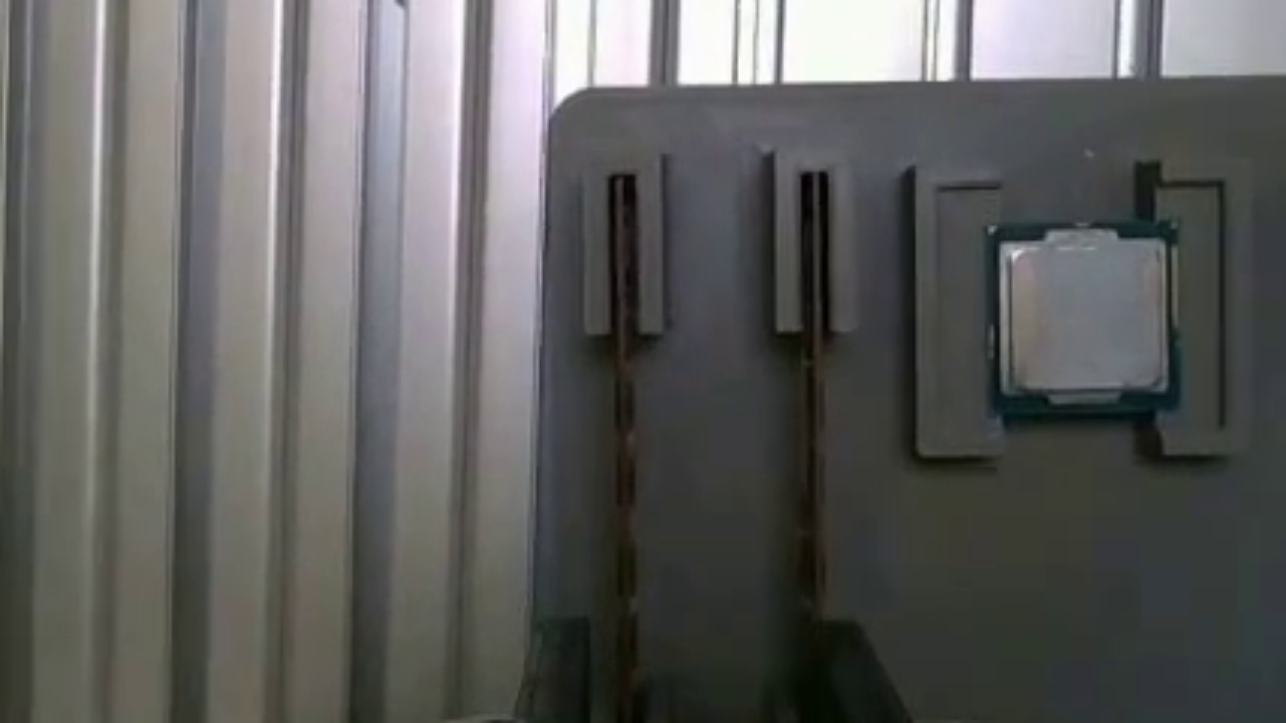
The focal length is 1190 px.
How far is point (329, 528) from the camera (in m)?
0.257
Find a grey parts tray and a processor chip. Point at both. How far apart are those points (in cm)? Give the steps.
Grey parts tray: at (1088, 588), depth ≈ 24.1 cm
Processor chip: at (1082, 290), depth ≈ 22.8 cm
Difference in the image plane ≈ 6.1 cm
Depth difference = 24.1 - 22.8 = 1.3 cm
Straight-line distance = sqrt(difference in the image plane^2 + depth difference^2) = sqrt(6.1^2 + 1.3^2) = 6.2 cm
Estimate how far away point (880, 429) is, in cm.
24.2
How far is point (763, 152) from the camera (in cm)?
24.1
